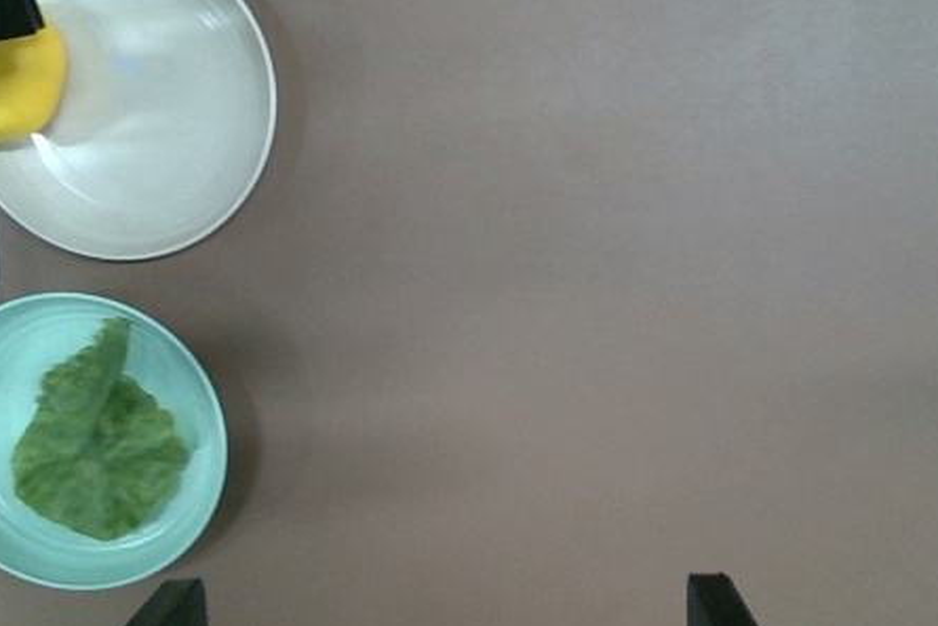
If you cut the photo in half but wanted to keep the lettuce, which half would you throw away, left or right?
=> right
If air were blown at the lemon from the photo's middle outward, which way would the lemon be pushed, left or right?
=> left
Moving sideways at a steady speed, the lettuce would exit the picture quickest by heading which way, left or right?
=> left
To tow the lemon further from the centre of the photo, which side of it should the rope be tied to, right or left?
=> left
